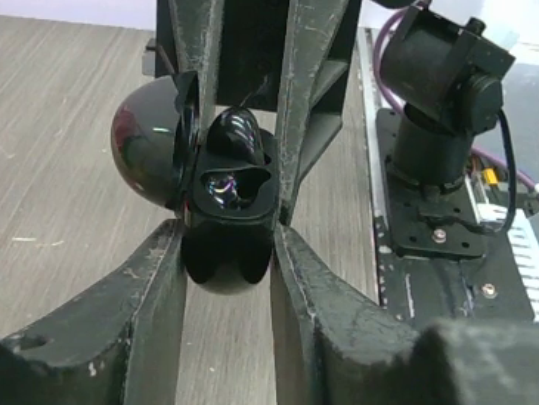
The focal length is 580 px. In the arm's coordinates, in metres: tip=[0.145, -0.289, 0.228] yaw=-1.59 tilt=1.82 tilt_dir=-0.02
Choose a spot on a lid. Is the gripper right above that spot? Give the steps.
Lid: at (149, 144)
Going straight down, the gripper lands at: (224, 233)
Offset right in the image ≈ -0.016 m
Offset up in the image ≈ -0.007 m, ignoring height (the point only appears above the landing spot because of the viewpoint)
Image right, in the arm's axes = (cos(yaw), sin(yaw)) = (cos(-1.59), sin(-1.59)) = (-0.019, -1.000)
Image up, in the arm's axes = (-sin(yaw), cos(yaw)) = (1.000, -0.019)
Move = offset right × image right + offset up × image up = -0.016 × (-0.019, -1.000) + (-0.007) × (1.000, -0.019) = (-0.007, 0.016) m
New position = tip + move = (0.145, -0.289) + (-0.007, 0.016) = (0.138, -0.273) m
Distance to move = √((-0.007)² + 0.016²) = 0.017 m
Lined up (within 0.02 m)? 0.017 < 0.02, so yes
